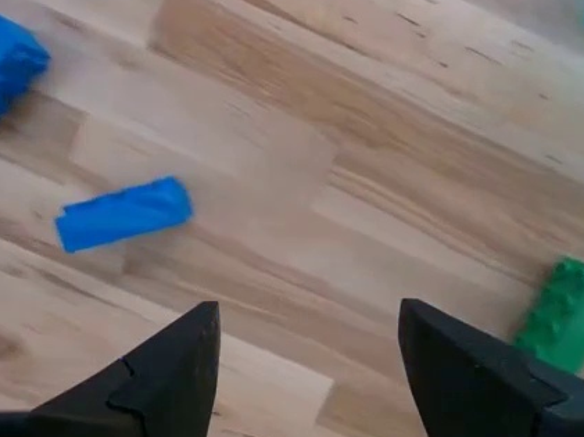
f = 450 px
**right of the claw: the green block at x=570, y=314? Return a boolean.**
True

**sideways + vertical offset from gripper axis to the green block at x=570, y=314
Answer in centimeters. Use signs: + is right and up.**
14.4, -6.1

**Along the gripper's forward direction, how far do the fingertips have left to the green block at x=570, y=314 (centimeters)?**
10.7

